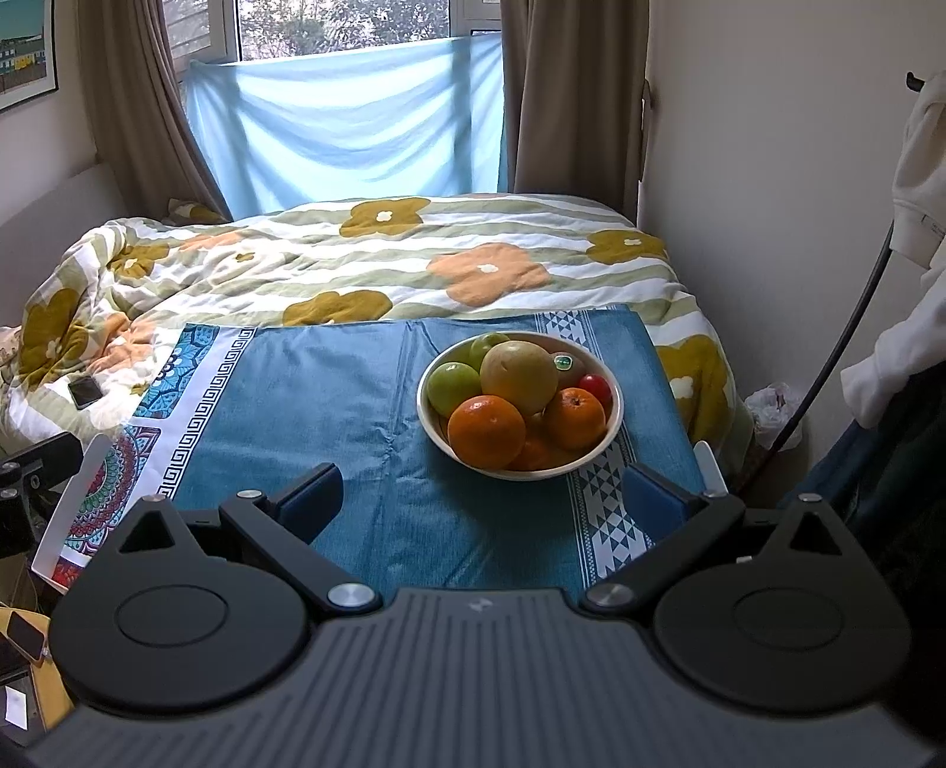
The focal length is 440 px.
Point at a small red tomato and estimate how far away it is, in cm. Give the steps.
Position in the image: (596, 385)
Opposite edges: (583, 377), (612, 398)
Apparent size = sqrt((612 - 583)**2 + (398 - 377)**2) = 36 px
Physical size ~ 3.7 cm
Distance = focal length * physical size / apparent size = 440 * 3.7 / 36 = 45.2 cm
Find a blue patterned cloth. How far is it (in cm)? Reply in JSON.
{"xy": [326, 393], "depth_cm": 48.3}
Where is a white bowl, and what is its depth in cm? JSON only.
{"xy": [454, 350], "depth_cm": 48.4}
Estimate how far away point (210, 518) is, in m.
0.080
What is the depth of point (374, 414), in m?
0.458
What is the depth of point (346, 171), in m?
1.621
